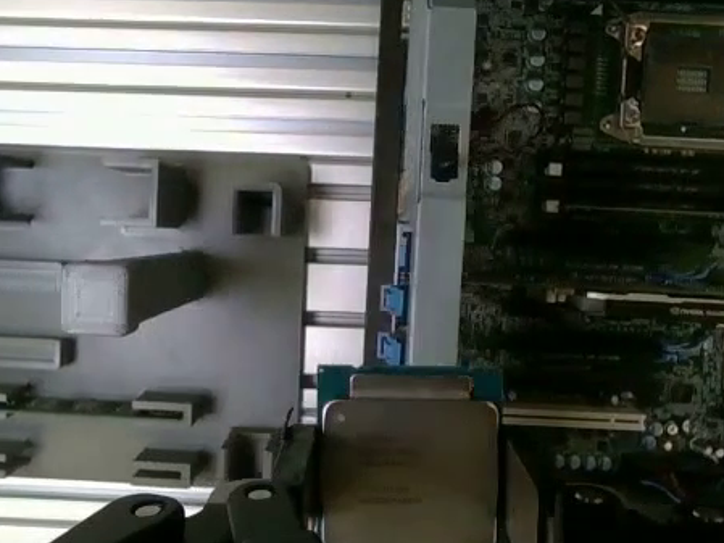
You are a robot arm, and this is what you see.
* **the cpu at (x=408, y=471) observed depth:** 15.7 cm.
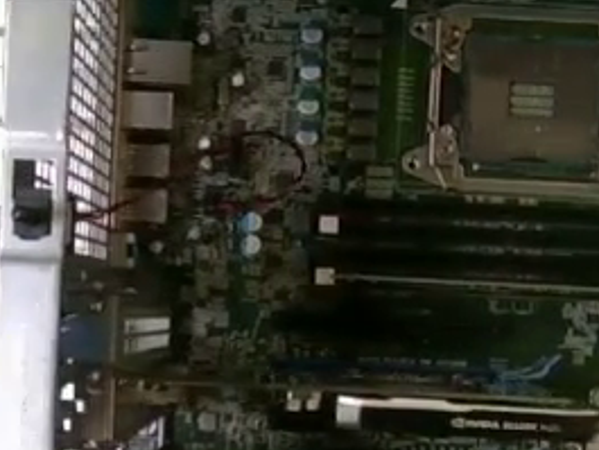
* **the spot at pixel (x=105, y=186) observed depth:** 32.0 cm.
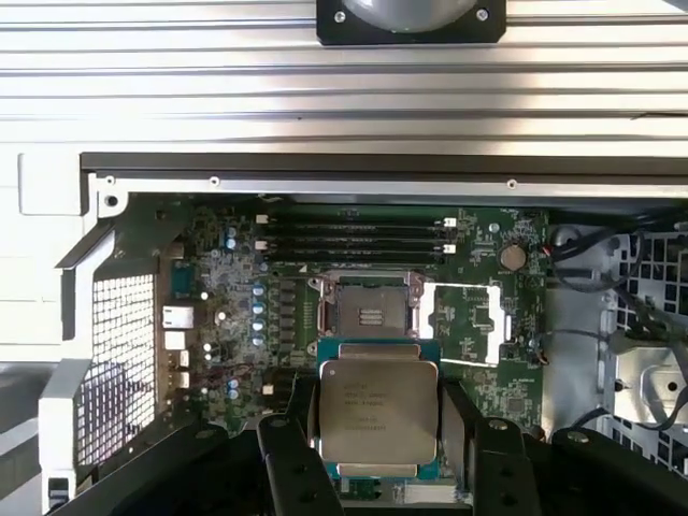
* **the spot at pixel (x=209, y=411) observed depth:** 35.6 cm.
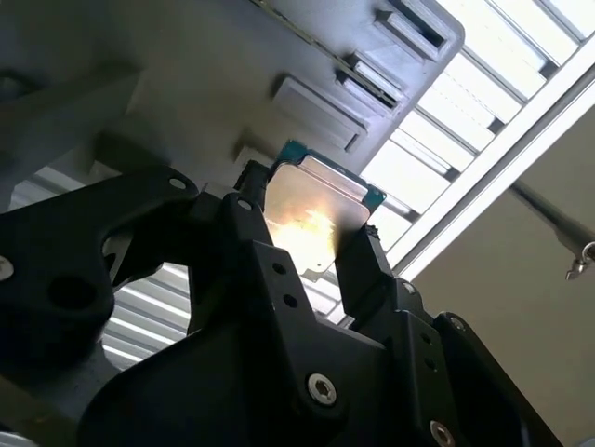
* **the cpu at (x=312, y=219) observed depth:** 14.3 cm.
